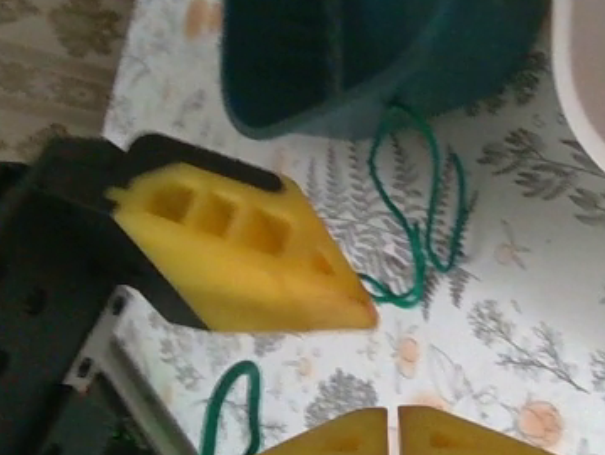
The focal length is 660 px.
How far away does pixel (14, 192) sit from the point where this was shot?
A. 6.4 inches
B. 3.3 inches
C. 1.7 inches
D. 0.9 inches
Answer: A
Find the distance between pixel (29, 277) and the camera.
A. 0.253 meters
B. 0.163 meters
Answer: B
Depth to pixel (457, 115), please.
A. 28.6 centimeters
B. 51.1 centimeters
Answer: A
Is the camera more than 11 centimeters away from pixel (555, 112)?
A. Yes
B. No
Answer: A
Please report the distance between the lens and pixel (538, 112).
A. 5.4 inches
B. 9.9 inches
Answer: B
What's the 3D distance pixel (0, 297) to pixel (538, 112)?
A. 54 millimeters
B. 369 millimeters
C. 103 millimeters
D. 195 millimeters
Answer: D
